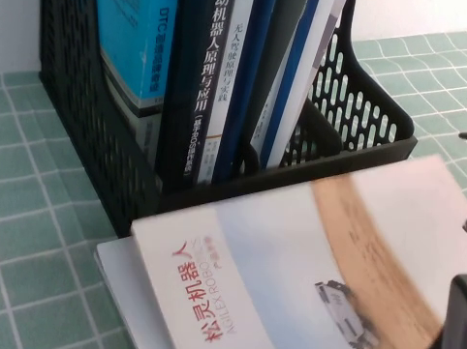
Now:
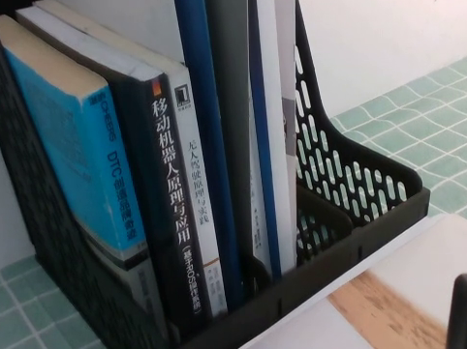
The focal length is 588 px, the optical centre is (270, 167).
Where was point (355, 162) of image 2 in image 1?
[360, 92]
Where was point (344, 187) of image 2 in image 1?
[341, 111]
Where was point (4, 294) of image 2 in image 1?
[3, 98]
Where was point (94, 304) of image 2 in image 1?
[91, 135]
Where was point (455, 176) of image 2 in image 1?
[438, 135]
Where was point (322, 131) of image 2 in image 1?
[340, 53]
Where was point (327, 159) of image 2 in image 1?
[335, 81]
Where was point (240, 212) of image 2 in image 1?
[255, 102]
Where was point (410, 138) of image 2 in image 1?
[410, 87]
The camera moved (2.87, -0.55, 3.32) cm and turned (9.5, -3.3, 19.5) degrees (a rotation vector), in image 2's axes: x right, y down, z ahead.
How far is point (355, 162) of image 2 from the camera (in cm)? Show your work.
Same point in image 1: (360, 92)
Lens distortion: small
With the camera's turn undone = (360, 92) rotated by (-9.5, 3.3, -19.5) degrees = (379, 156)
Parallax in x = 379 - 355 = 24 px
Pixels from centre = 379 - 270 = 109 px
Depth = (focal length * move right - pixels from centre * move ahead) / parallax = (588 * 2.87 - 109 * 3.32) / 24 = (1687.56 - 361.88) / 24 = 1325.68 / 24 = 55.2 cm
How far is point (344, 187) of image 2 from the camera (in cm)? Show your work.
Same point in image 1: (341, 111)
Lens distortion: small
With the camera's turn undone = (341, 111) rotated by (-9.5, 3.3, -19.5) degrees = (368, 181)
Parallax in x = 368 - 344 = 24 px
Pixels from centre = 368 - 270 = 98 px
Depth = (focal length * move right - pixels from centre * move ahead) / parallax = (588 * 2.87 - 98 * 3.32) / 24 = (1687.56 - 325.36) / 24 = 1362.2 / 24 = 56.8 cm
